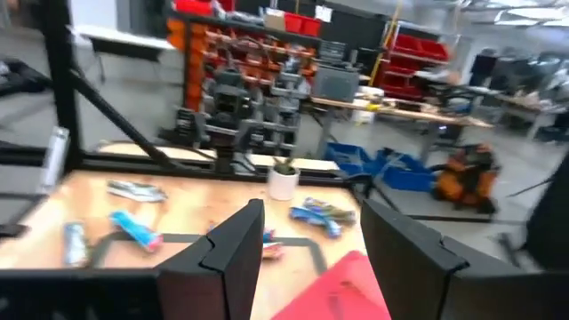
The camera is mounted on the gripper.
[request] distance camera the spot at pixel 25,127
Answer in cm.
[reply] Its depth is about 256.2cm.
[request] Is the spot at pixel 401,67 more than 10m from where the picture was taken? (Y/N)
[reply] N
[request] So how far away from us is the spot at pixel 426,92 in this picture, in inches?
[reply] Its depth is about 176.8in.
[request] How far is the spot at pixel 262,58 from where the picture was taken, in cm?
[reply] 225.1cm.
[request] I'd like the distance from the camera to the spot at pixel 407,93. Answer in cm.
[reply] Looks like 462.4cm.
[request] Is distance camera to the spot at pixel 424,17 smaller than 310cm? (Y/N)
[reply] N
